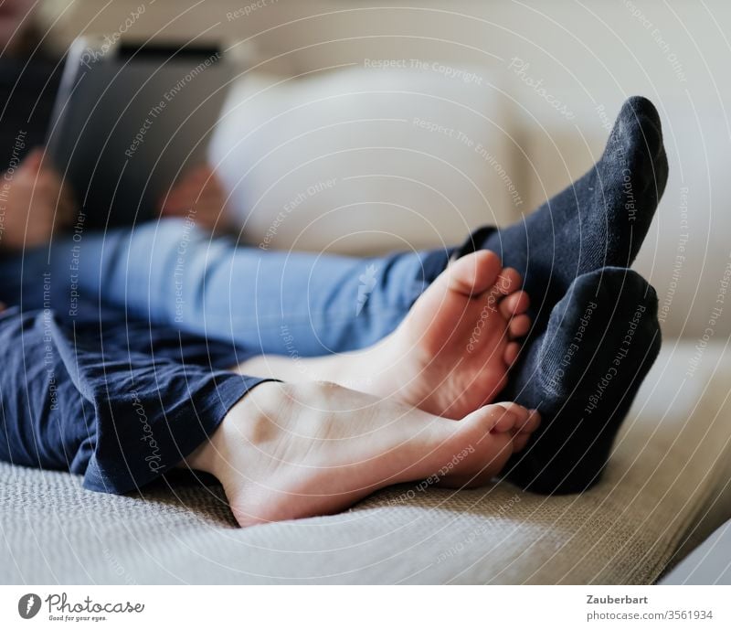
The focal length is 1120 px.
Distance of the surface at (77, 146) relative to the dark tablet located at (132, 122)? I need it in m. Just the number. 0.10
How much is the distance from the black sock located at (588, 215) to the blue jeans located at (228, 285)? I need it in m. Just the number. 0.35
I want the depth gap: how far behind the surface at (590, 534) is the dark tablet located at (132, 122)? I need it in m. Just the number. 0.56
Guess how far the surface at (355, 58) is from the lens. I need it in m. Just the number. 1.41
Report the depth value at the blue jeans located at (228, 285). I need it in m. Just the number. 1.03
Can you tell how far the black sock located at (588, 215) is from the camera? I need it in m. Just the number. 0.84
Can you tell if the surface at (455, 58) is more than 2 m away from the camera? Return a boolean. False
